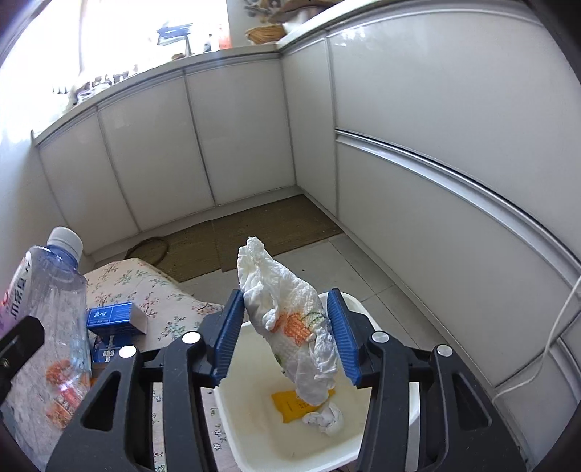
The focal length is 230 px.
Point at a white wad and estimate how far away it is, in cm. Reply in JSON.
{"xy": [326, 423], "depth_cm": 31.8}
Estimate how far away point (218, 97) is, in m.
0.732
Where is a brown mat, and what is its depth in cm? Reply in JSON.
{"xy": [272, 224], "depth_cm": 95.9}
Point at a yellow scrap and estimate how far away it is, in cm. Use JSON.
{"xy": [291, 405], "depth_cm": 36.1}
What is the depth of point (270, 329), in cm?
9.6
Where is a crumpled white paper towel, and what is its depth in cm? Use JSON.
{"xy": [286, 309], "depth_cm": 10.4}
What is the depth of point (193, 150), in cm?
81.7
